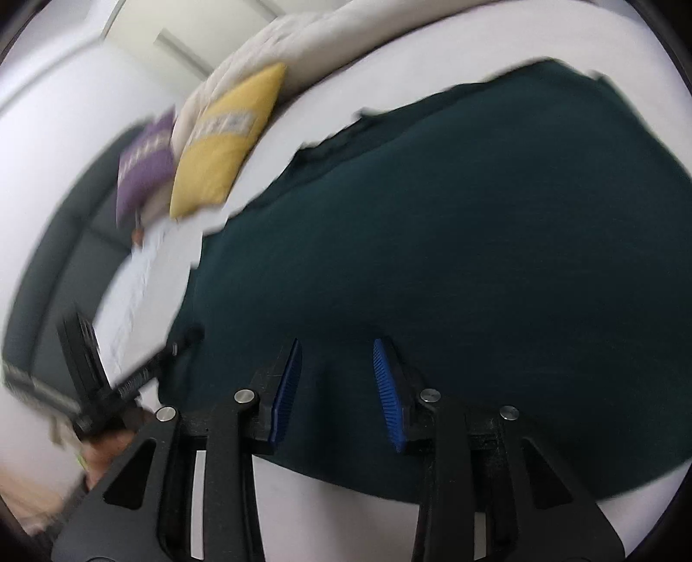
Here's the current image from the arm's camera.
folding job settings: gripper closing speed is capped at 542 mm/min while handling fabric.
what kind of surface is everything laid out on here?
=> it's all on a bed with a white cover.
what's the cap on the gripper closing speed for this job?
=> 542 mm/min
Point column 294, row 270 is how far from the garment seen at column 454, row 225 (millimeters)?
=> 104 mm
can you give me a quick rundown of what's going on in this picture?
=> a dark green piece of fabric that looks like a garment is spread out in front of a black gripper with blue pads. a second gripper, held by someone's hand, is at the left edge of the fabric. some cushions and a pale bundle of bedding are in the background.
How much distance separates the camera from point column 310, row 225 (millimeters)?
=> 185 mm
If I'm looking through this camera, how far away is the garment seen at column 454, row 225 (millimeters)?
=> 120 mm
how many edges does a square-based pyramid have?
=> eight edges
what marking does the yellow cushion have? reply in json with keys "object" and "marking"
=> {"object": "yellow cushion", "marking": "pale band across the middle"}
